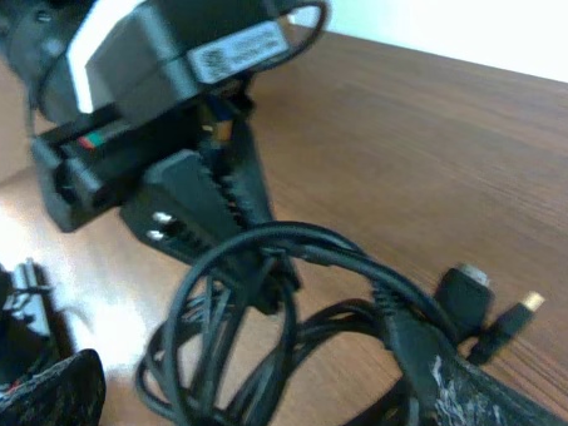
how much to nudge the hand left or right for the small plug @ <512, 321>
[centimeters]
8.4 centimeters right.
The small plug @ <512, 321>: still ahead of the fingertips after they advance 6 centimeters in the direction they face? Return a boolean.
false
